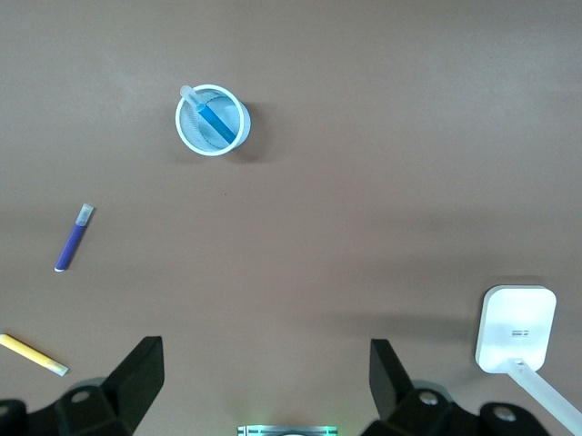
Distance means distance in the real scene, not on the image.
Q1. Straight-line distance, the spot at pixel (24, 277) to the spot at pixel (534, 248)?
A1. A string stretched from the spot at pixel (24, 277) to the spot at pixel (534, 248) would measure 88.8 centimeters.

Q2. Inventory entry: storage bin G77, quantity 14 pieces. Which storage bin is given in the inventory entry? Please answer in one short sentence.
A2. The storage bin given is G77.

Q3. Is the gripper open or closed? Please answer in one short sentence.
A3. The gripper is open.

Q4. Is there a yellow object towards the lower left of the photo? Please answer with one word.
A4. Yes

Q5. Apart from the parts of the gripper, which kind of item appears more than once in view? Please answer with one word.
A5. Markers

